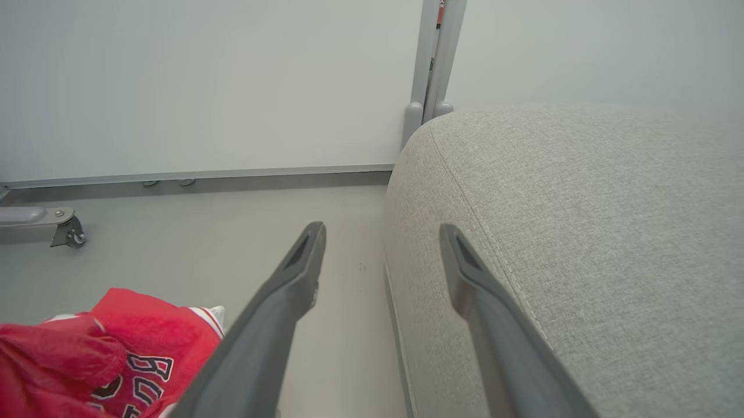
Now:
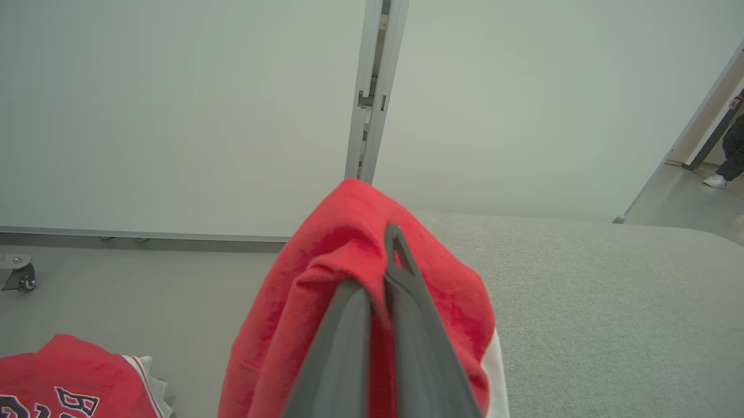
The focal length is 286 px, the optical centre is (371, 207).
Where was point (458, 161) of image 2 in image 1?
[558, 52]
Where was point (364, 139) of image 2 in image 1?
[437, 29]
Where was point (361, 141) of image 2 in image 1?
[434, 32]
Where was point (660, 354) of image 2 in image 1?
out of view
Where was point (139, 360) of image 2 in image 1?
[211, 311]
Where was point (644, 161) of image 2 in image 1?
out of view
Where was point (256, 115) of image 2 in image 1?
[299, 3]
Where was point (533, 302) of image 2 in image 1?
out of view
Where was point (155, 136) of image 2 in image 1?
[180, 48]
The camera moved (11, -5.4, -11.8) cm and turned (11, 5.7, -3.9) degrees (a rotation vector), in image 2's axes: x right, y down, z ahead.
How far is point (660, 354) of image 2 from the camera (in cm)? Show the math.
Match in image 1: out of view, so can't triangulate
Depth by eye ≈ 31.6 cm
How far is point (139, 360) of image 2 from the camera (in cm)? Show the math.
Match in image 1: (211, 311)
Lens distortion: too large to triangulate
Depth by eye ≈ 44.5 cm
